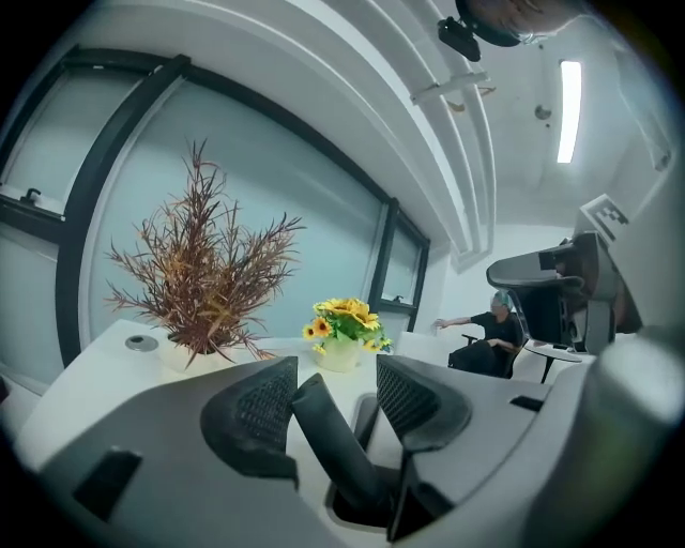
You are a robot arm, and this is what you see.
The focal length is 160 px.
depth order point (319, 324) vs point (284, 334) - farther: Point (284, 334)
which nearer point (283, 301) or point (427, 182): Point (283, 301)
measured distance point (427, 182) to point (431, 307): 51.7 inches
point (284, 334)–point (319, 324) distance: 22.3 inches
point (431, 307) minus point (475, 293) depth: -16.0 inches
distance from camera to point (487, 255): 81.4 inches
